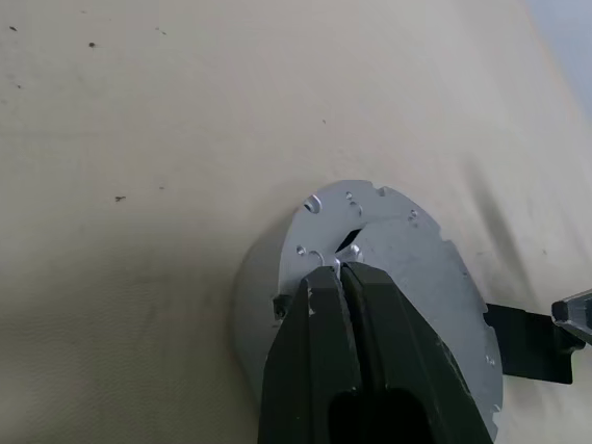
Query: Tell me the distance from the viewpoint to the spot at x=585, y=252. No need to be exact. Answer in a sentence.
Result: The spot at x=585, y=252 sits about 36 centimetres away.
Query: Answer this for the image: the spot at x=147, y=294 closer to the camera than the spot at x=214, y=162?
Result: yes
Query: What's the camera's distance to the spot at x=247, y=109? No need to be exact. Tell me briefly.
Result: 15 centimetres or so.
